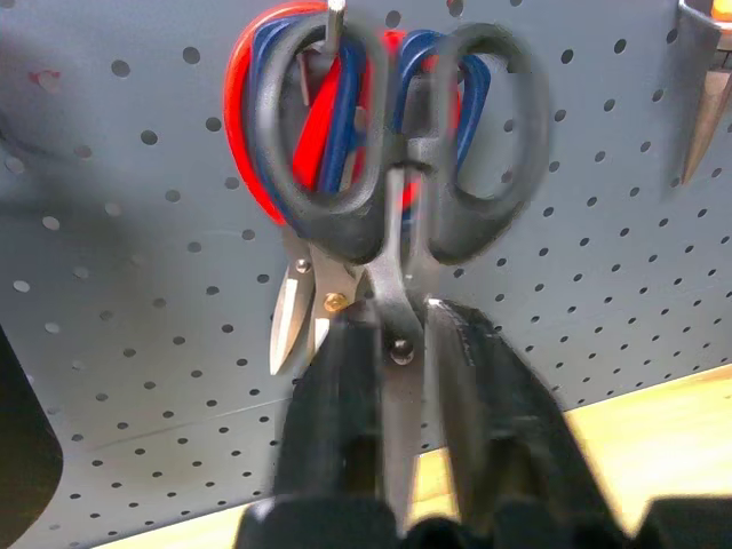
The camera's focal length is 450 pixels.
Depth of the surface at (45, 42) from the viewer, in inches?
Looks like 5.7 in.
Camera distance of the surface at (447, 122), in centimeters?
Maybe 9.5 cm.
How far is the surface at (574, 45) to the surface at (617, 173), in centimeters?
They're about 7.0 cm apart.
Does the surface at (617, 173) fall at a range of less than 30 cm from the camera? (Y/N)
Y
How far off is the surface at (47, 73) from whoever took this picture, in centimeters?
Its depth is about 15.0 cm.
